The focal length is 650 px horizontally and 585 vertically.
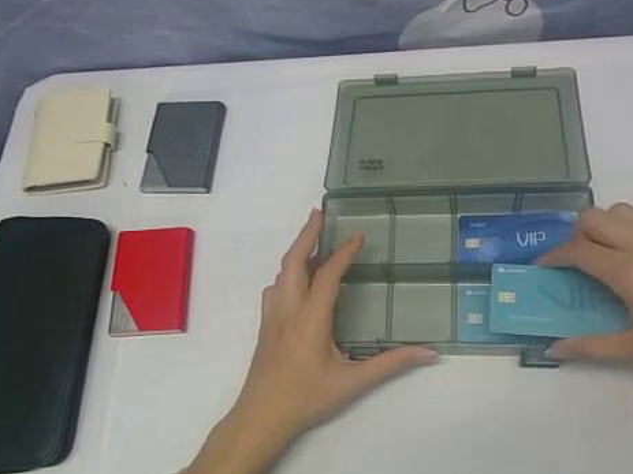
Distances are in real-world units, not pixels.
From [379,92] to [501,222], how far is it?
170mm

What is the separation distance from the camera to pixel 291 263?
45.8 centimetres

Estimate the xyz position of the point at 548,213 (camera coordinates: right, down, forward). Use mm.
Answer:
(178, -20, 484)

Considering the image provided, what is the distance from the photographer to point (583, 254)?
378mm

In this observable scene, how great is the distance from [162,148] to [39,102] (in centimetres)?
15.7

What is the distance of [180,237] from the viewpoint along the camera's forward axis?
0.543 meters

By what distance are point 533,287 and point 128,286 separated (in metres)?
0.314

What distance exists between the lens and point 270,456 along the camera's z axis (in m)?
0.410

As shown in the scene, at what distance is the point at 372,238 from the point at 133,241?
197 millimetres

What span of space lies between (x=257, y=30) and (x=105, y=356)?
0.342 metres

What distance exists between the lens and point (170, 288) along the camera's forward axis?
1.719 ft

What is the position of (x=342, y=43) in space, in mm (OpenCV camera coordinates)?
(25, -202, 620)

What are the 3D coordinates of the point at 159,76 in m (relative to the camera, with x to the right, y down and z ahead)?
(-0.151, -0.172, 0.648)

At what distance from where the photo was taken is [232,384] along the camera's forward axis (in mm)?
498

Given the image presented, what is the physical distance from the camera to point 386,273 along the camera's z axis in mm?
493

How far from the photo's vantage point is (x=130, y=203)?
57.4 cm

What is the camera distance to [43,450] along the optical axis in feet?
1.569

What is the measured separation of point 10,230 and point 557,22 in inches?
21.05
